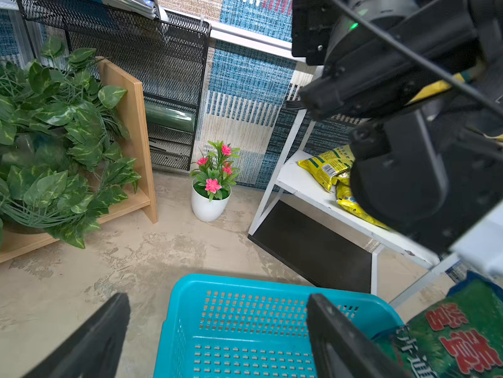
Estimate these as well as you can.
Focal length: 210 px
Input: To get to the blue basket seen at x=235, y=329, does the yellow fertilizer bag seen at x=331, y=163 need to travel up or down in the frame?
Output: down
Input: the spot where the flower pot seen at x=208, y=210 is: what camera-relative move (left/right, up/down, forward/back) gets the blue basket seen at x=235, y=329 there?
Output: 0.053 m to the left, then 0.156 m up, then 0.177 m forward
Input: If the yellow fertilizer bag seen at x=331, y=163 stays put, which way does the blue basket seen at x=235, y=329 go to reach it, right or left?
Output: right
